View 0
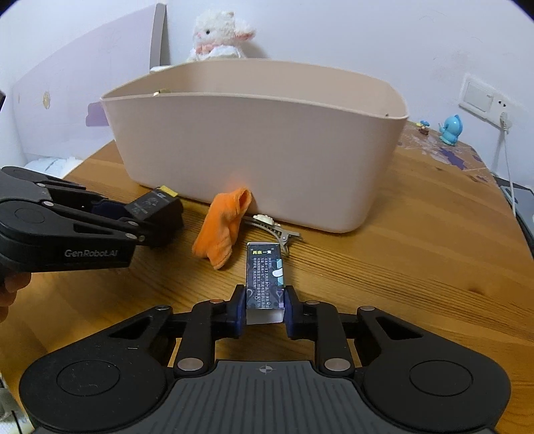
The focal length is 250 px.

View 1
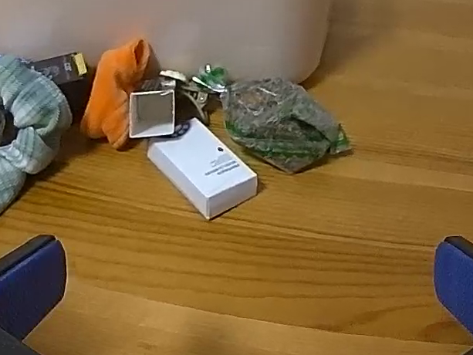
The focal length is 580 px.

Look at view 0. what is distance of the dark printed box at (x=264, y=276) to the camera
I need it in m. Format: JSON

{"estimate_m": 0.143}

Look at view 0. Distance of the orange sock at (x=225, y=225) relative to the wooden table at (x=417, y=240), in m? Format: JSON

{"estimate_m": 0.192}

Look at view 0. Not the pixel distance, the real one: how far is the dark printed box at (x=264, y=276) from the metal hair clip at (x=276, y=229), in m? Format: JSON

{"estimate_m": 0.075}

